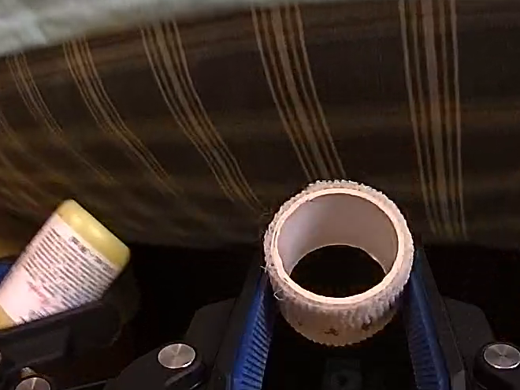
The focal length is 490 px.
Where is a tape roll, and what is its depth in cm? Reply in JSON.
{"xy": [354, 214], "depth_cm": 11.7}
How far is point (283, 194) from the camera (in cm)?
18.9
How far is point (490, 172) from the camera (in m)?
0.154
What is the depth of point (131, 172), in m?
0.202
